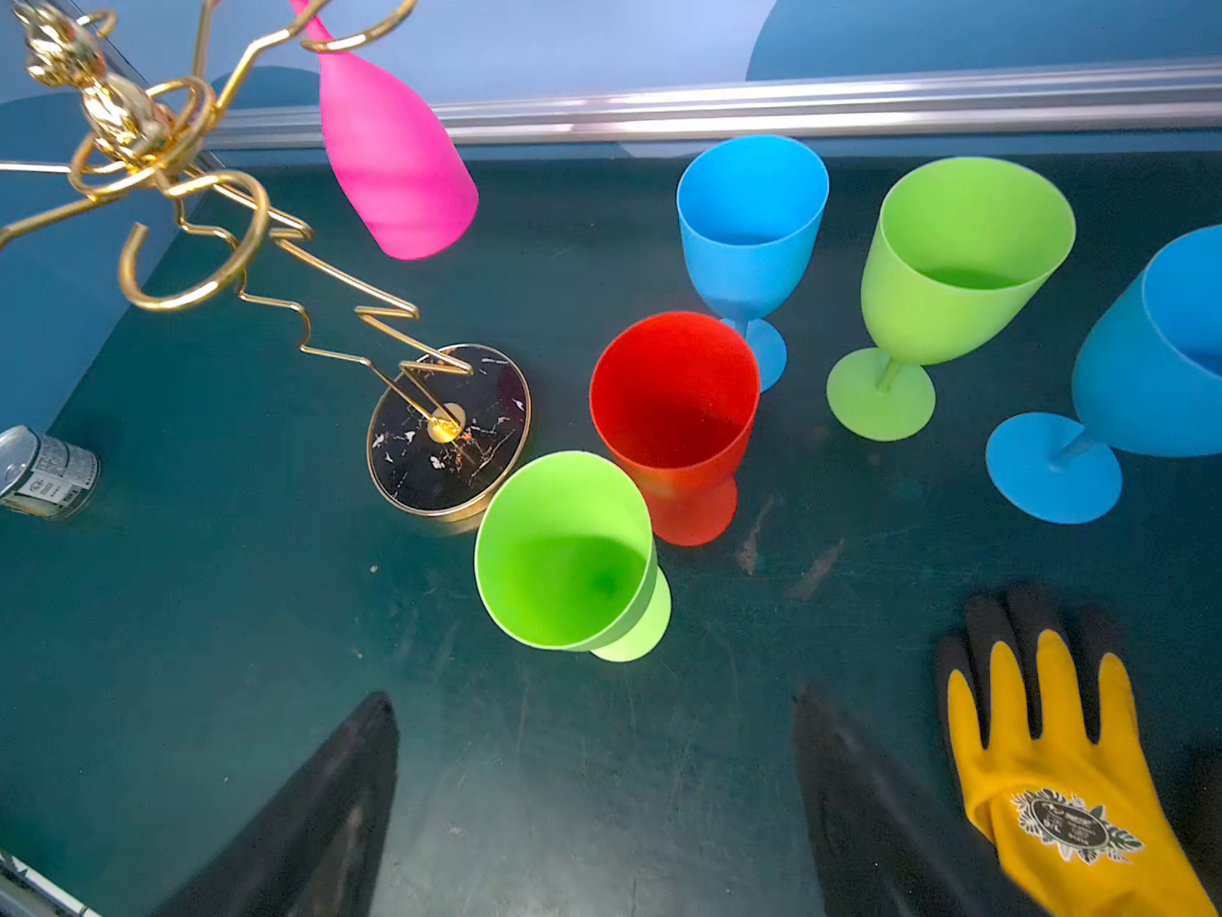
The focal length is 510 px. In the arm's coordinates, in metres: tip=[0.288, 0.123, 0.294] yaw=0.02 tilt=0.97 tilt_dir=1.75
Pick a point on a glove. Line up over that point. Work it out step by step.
Glove: at (1060, 800)
Spot straight below the gripper: (675, 711)
Gap right in the picture ≈ 0.187 m
Gap up in the picture ≈ -0.038 m
Picture right, in the arm's axes = (cos(yaw), sin(yaw)) = (cos(0.02), sin(0.02)) = (1.000, 0.020)
Picture up, in the arm's axes = (-sin(yaw), cos(yaw)) = (-0.020, 1.000)
Move = gap right × picture right + gap up × picture up = 0.187 × (1.000, 0.020) + (-0.038) × (-0.020, 1.000) = (0.188, -0.034) m
Target = tip + move = (0.288, 0.123) + (0.188, -0.034) = (0.476, 0.089) m
Length of the move = √(0.188² + (-0.034)²) = 0.191 m
Lined up before moving (within 0.02 m)? 0.191 ≥ 0.02, so no
